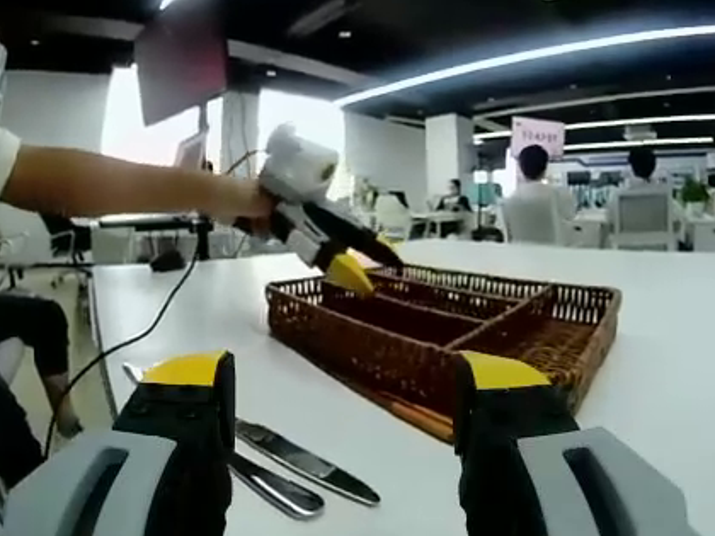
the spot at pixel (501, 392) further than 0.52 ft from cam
no
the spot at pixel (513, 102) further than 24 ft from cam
no
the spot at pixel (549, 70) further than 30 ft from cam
no
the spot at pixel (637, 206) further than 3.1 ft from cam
yes
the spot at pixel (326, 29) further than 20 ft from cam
no
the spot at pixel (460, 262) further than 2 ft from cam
yes
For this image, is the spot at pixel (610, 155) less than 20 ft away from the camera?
yes
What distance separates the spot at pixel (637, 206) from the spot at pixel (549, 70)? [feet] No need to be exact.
About 9 ft apart.
